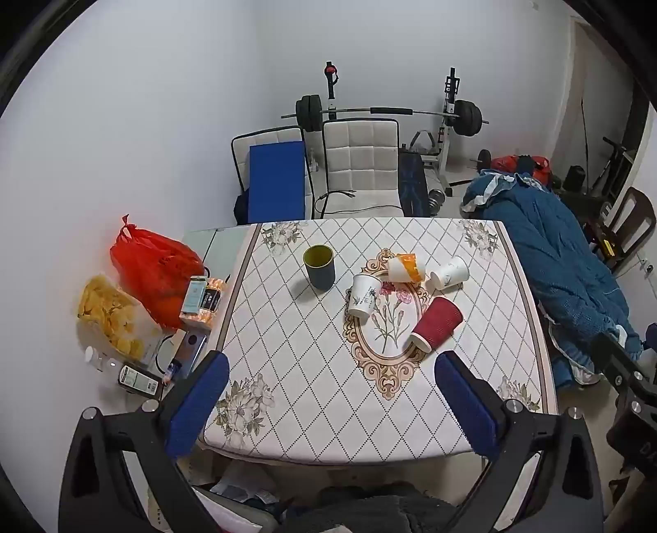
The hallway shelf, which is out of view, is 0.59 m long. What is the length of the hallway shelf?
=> The hallway shelf is 0.59 m long.
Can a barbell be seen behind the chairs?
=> Yes, a barbell rests on a rack behind the chairs.
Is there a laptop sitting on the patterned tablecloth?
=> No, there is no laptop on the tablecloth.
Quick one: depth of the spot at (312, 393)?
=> 0.487 meters
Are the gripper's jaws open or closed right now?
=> The gripper is open, with its two jaws spread wide apart.
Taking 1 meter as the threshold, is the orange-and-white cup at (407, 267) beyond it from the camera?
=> no
